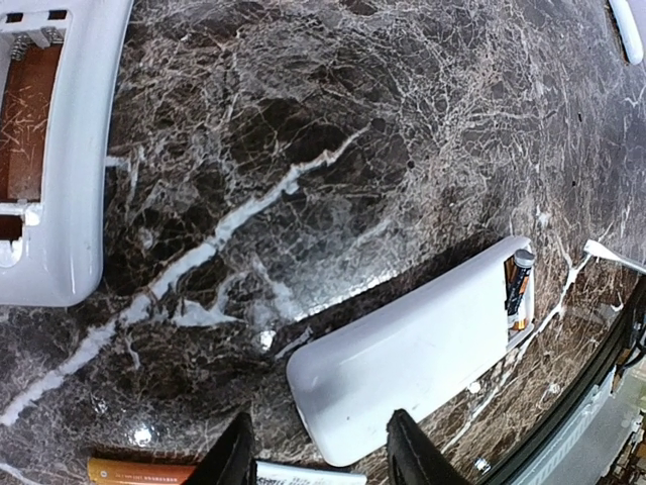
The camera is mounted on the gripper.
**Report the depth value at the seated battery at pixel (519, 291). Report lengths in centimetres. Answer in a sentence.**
The seated battery at pixel (519, 291) is at a depth of 14.2 centimetres.

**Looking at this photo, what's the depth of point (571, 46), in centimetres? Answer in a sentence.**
Point (571, 46) lies at roughly 18.7 centimetres from the camera.

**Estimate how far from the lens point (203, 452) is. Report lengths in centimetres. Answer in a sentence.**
The range from the camera to point (203, 452) is 11.0 centimetres.

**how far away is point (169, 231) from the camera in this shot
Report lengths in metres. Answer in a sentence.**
From the lens, point (169, 231) is about 0.099 metres away.

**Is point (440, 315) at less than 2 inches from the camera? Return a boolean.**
False

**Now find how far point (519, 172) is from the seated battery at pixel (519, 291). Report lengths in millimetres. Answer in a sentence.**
The straight-line distance between the seated battery at pixel (519, 291) and point (519, 172) is 65 millimetres.

